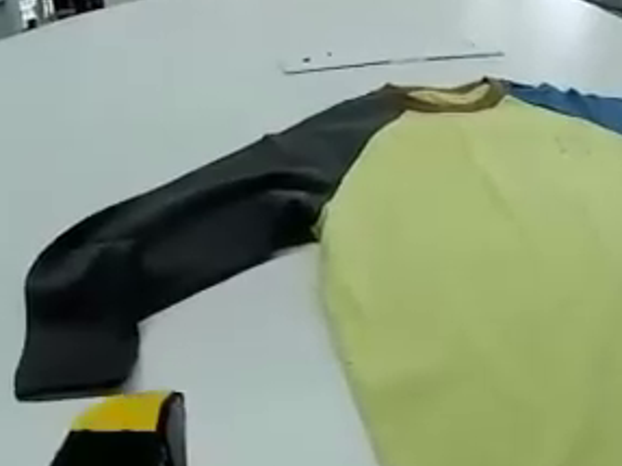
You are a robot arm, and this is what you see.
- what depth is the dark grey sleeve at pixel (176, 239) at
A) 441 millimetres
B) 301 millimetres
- B
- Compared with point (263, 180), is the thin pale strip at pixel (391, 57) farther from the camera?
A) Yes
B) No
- A
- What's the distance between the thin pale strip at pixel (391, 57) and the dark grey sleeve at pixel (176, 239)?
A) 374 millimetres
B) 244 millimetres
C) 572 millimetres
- A
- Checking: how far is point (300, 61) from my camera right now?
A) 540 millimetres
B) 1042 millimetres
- A
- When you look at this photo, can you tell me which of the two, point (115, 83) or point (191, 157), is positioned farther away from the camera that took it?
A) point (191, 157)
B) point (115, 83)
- B
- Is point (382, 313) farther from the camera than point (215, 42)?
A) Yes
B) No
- B
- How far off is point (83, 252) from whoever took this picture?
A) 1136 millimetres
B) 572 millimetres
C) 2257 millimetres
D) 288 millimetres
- D
